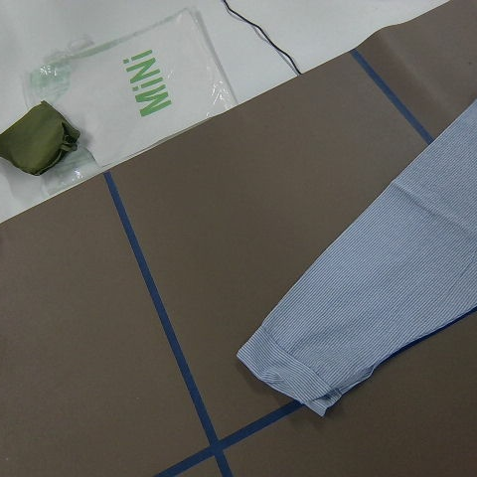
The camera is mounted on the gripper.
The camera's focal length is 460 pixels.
What gripper opening do I need for the green pouch at pixel (36, 143) (centimetres)? Answer: 11.5
Estimate the distance between the camera and the green pouch at pixel (36, 143). (in centimetres) Answer: 77.4
